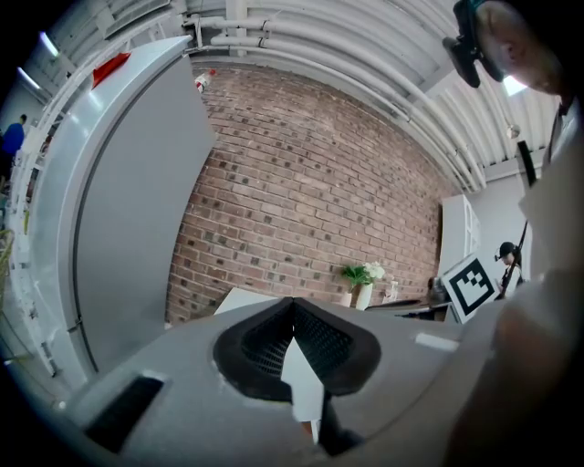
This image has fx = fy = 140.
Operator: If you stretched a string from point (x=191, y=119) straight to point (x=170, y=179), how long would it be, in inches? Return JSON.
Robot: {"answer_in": 10.1}
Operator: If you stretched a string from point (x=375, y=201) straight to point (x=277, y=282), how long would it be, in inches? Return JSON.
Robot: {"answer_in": 34.0}
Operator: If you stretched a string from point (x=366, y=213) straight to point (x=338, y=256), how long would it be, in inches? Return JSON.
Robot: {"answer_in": 14.1}
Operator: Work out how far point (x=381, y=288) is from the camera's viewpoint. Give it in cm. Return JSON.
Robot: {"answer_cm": 87.5}
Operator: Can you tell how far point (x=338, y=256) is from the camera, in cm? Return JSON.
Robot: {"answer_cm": 81.5}
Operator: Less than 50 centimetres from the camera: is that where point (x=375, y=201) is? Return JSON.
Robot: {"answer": false}
